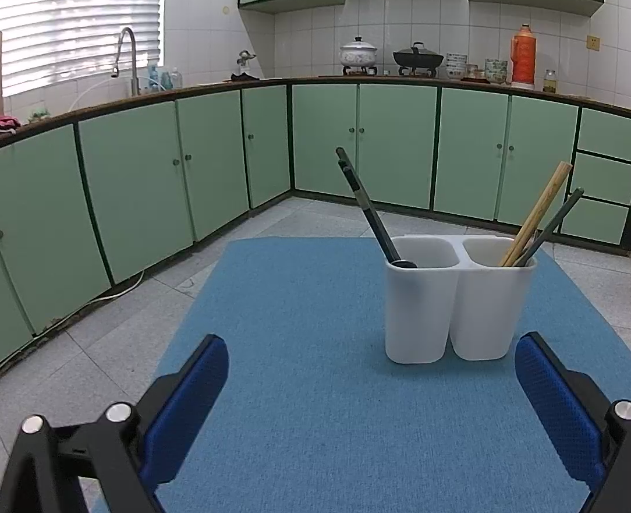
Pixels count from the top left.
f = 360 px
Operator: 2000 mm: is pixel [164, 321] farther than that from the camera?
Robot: no
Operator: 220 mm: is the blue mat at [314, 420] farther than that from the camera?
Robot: yes
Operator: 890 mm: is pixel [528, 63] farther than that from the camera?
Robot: yes
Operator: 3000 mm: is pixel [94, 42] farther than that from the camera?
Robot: no
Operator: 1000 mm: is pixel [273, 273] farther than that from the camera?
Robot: no
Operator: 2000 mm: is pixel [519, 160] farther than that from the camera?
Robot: no
